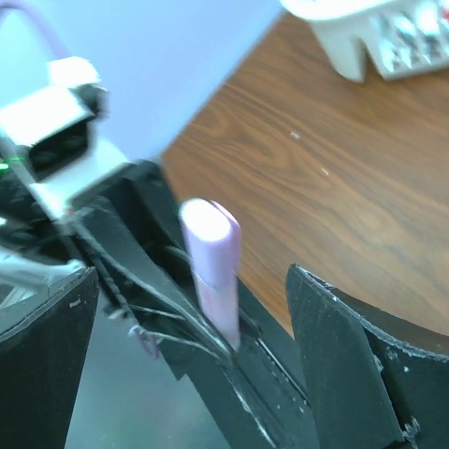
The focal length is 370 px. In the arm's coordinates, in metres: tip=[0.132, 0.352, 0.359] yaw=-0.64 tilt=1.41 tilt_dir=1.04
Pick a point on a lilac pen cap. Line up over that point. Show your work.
Lilac pen cap: at (210, 229)
Going straight down, the gripper lands at: (223, 292)
Offset right in the picture ≈ 0.012 m (measured parallel to the ground, though from here the point appears left of the landing spot)
Offset up in the picture ≈ 0.015 m
Picture right, in the arm's axes = (cos(yaw), sin(yaw)) = (cos(-0.64), sin(-0.64)) = (0.802, -0.597)
Picture up, in the arm's axes = (-sin(yaw), cos(yaw)) = (0.597, 0.802)
Move = offset right × picture right + offset up × picture up = 0.012 × (0.802, -0.597) + 0.015 × (0.597, 0.802) = (0.019, 0.005) m
Goal = tip + move = (0.132, 0.352) + (0.019, 0.005) = (0.151, 0.357) m
Length of the move = √(0.019² + 0.005²) = 0.01965 m
Lined up to begin with (within 0.02 m)? 0.01965 < 0.02, so yes
